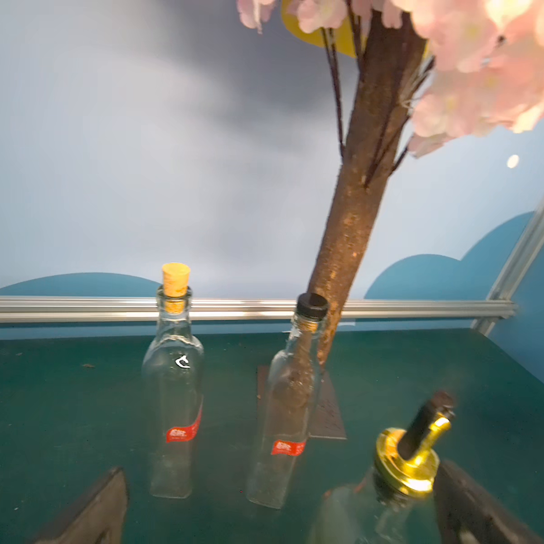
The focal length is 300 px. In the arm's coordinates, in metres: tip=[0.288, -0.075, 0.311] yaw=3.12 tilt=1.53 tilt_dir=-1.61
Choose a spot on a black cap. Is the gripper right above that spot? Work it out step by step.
Black cap: pixel (441, 403)
Where the gripper would land: below the picture
Error right in the picture ≈ 0.079 m
Error up in the picture ≈ 0.043 m
Picture right, in the arm's axes = (cos(yaw), sin(yaw)) = (cos(3.12), sin(3.12)) = (-1.000, 0.022)
Picture up, in the arm's axes = (-sin(yaw), cos(yaw)) = (-0.022, -1.000)
Move = error right × picture right + error up × picture up = 0.079 × (-1.000, 0.022) + 0.043 × (-0.022, -1.000) = (-0.080, -0.041) m
Target = tip + move = (0.288, -0.075) + (-0.080, -0.041) = (0.208, -0.116) m
Length of the move = √((-0.080)² + (-0.041)²) = 0.090 m
Lined up (within 0.02 m)? 0.090 ≥ 0.02, so no
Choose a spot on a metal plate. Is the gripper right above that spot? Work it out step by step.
Metal plate: pixel (327, 422)
Where the gripper would land: below the picture
Error right in the picture ≈ 0.133 m
Error up in the picture ≈ 0.275 m
Picture right, in the arm's axes = (cos(yaw), sin(yaw)) = (cos(3.12), sin(3.12)) = (-1.000, 0.022)
Picture up, in the arm's axes = (-sin(yaw), cos(yaw)) = (-0.022, -1.000)
Move = error right × picture right + error up × picture up = 0.133 × (-1.000, 0.022) + 0.275 × (-0.022, -1.000) = (-0.139, -0.272) m
Target = tip + move = (0.288, -0.075) + (-0.139, -0.272) = (0.149, -0.347) m
Length of the move = √((-0.139)² + (-0.272)²) = 0.305 m
Lined up (within 0.02 m)? 0.305 ≥ 0.02, so no
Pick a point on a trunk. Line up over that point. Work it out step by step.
Trunk: pixel (393, 46)
Where the gripper would land: below the picture
Error right in the picture ≈ 0.069 m
Error up in the picture ≈ 0.260 m
Picture right, in the arm's axes = (cos(yaw), sin(yaw)) = (cos(3.12), sin(3.12)) = (-1.000, 0.022)
Picture up, in the arm's axes = (-sin(yaw), cos(yaw)) = (-0.022, -1.000)
Move = error right × picture right + error up × picture up = 0.069 × (-1.000, 0.022) + 0.260 × (-0.022, -1.000) = (-0.075, -0.258) m
Target = tip + move = (0.288, -0.075) + (-0.075, -0.258) = (0.213, -0.333) m
Length of the move = √((-0.075)² + (-0.258)²) = 0.269 m
Lined up to begin with (within 0.02 m)? 0.269 ≥ 0.02, so no
